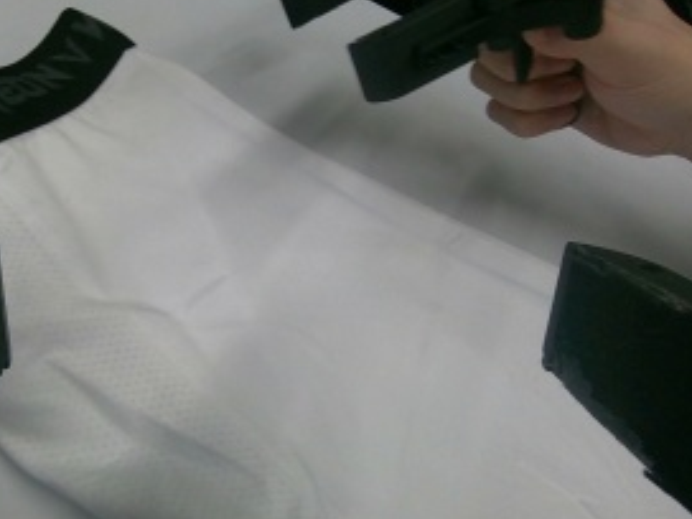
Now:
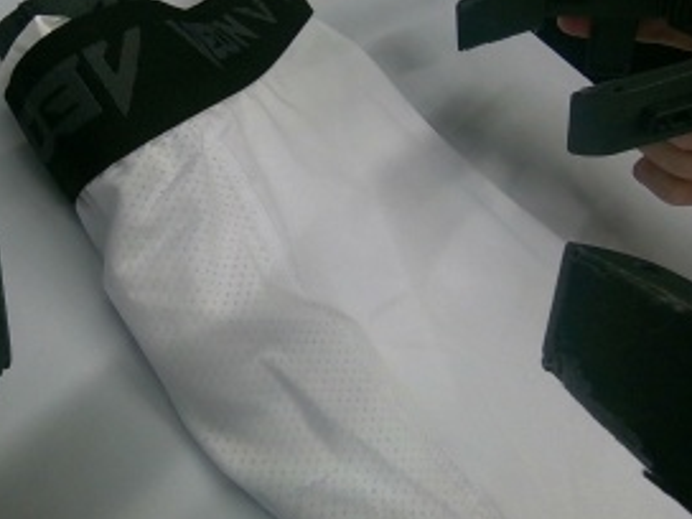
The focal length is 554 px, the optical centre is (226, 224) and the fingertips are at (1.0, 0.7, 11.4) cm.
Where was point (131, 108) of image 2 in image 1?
out of view
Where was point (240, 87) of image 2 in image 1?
[34, 126]
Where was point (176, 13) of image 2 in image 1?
out of view
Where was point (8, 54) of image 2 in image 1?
out of view
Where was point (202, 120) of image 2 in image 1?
out of view
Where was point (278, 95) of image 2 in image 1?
[91, 125]
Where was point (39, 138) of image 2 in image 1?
out of view
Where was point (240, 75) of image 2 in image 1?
[35, 114]
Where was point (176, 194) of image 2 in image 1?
out of view
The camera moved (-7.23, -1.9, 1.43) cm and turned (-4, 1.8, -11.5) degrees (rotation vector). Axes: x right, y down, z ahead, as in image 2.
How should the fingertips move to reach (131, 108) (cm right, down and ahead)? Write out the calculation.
In image 1: out of view, so can't triangulate
Depth: about 14.1 cm
Right of the camera = (x - centre x) * depth / focal length = (131 - 226) * 14.1 / 554 = -2.4 cm
Down from the camera = (y - centre y) * depth / focal length = (108 - 224) * 14.1 / 554 = -3.0 cm
Offset = (right, down, depth) - fingertips = (-2.4, -3.0, 14.1) - (1.0, 0.7, 11.4) = (-3.4, -3.7, 2.7) cm
If I closed now, would that point be between the fingertips? no
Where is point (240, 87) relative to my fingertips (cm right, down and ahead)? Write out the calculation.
In image 1: (34, 126)
Lens distortion: small
Without the rotation = (34, 126) rotated by (4, -1.8, 11.5) degrees = (39, 45)
Disparity in x = 39 - 240 = -201 px
Pixels from centre = 39 - 226 = -187 px
Depth = (focal length * move right - pixels from centre * move ahead) / disparity = (554 * (-7.23) - (-187) * 1.43) / (-201) = (-4005.42 - (-267.41)) / (-201) = -3738.01 / (-201) = 18.6 cm
Right of the camera = (x - centre x) * depth / focal length = (240 - 226) * 18.6 / 554 = 0.5 cm
Down from the camera = (y - centre y) * depth / focal length = (87 - 224) * 18.6 / 554 = -4.6 cm
Offset = (right, down, depth) - fingertips = (0.5, -4.6, 18.6) - (1.0, 0.7, 11.4) = (-0.5, -5.3, 7.2) cm
If I closed now, would that point be between the fingertips? no
